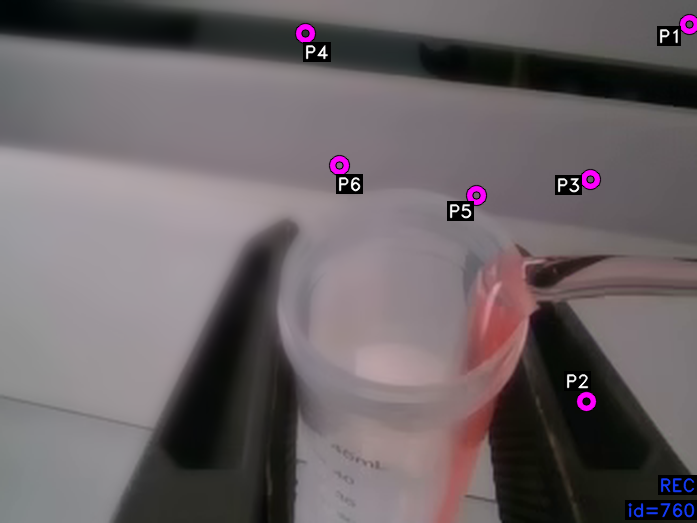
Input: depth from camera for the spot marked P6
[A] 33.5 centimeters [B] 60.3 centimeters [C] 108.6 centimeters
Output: C
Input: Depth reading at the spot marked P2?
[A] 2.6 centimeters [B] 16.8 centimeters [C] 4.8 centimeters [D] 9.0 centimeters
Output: D
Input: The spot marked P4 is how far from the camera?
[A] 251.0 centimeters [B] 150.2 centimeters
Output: B
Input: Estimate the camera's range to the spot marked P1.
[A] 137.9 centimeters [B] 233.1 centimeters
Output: A
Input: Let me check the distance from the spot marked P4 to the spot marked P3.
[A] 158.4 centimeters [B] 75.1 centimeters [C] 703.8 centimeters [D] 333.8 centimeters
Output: B
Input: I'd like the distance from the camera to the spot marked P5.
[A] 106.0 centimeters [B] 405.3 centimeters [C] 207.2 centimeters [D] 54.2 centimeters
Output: A
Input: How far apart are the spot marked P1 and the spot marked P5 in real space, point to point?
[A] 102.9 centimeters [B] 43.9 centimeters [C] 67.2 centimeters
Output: C
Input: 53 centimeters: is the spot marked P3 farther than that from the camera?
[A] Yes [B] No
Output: A
